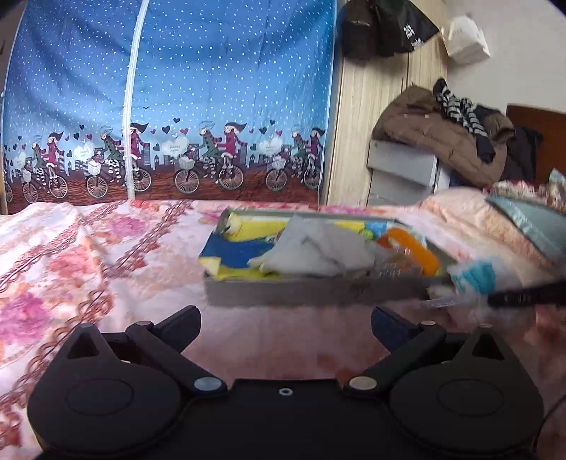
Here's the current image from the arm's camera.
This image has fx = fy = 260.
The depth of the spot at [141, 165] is 85.1 centimetres.
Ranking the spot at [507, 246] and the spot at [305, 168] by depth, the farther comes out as the spot at [305, 168].
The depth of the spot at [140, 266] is 31.4 centimetres.
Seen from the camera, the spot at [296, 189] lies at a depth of 114.3 centimetres.
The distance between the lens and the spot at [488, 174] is 69.0 centimetres.
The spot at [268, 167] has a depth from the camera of 104.5 centimetres.
